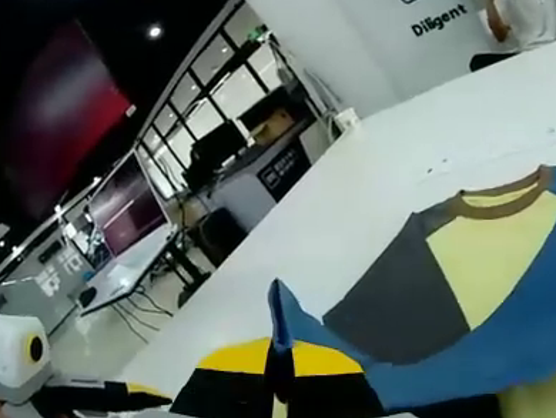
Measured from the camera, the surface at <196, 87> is 4542 millimeters away.
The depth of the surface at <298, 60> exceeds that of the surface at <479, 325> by 2418 millimeters.
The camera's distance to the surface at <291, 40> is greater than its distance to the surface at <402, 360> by 2334 millimeters.
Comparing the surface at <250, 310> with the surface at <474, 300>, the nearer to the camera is the surface at <474, 300>.
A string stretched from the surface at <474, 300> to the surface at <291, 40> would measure 2878 millimeters.
